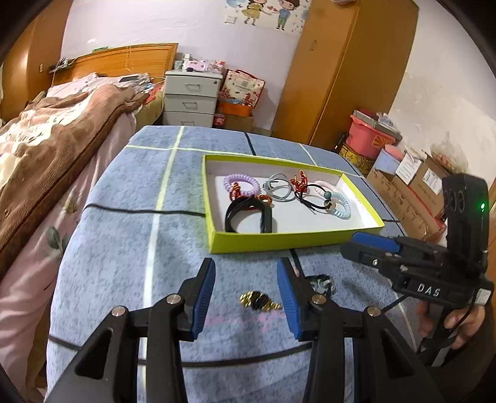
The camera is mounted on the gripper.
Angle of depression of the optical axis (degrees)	38
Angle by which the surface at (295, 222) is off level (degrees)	2
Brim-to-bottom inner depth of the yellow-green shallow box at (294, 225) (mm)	30
